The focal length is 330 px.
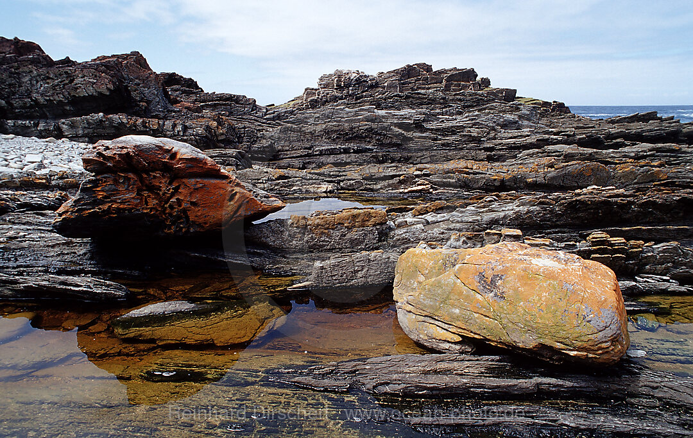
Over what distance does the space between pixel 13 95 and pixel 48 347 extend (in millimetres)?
27931

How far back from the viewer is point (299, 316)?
684 cm

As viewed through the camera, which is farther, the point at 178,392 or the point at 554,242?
the point at 554,242

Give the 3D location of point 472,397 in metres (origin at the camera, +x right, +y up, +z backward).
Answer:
(1.70, -2.41, -4.42)

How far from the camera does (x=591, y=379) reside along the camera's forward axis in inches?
174

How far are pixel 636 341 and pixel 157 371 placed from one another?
7.89 meters

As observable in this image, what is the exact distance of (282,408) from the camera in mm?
4246

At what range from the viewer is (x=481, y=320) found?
496 centimetres

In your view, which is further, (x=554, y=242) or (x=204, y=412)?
(x=554, y=242)

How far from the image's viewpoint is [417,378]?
15.4 feet

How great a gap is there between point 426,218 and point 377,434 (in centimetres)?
629

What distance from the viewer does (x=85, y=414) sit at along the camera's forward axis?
4.07m

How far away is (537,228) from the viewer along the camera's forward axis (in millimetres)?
8867

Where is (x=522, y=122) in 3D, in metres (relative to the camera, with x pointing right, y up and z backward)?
(14.49, 7.97, -26.92)

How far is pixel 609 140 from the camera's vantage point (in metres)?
23.3

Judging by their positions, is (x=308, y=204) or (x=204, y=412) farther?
(x=308, y=204)

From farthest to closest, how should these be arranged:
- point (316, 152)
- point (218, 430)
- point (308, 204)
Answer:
point (316, 152)
point (308, 204)
point (218, 430)

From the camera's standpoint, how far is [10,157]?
14570mm

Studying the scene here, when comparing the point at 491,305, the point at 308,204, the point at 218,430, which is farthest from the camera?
the point at 308,204

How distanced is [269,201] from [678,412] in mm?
7948

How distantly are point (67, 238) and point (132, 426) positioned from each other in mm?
6246

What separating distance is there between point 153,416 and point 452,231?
24.2 feet

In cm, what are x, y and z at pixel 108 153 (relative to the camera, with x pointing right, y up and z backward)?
(-510, 140, -700)
